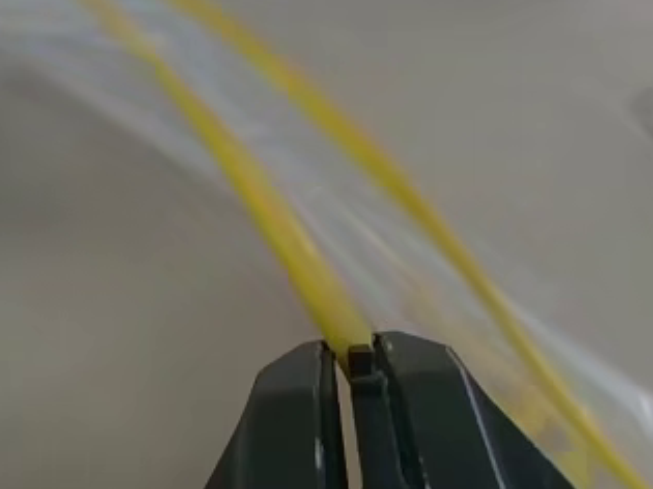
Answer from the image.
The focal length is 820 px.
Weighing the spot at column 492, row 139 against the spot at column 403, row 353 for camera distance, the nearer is the spot at column 403, row 353.
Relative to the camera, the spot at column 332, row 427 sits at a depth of 7.6 cm.
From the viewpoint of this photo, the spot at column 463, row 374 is 8.1 cm away.
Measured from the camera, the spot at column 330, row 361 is 9.0 cm away.
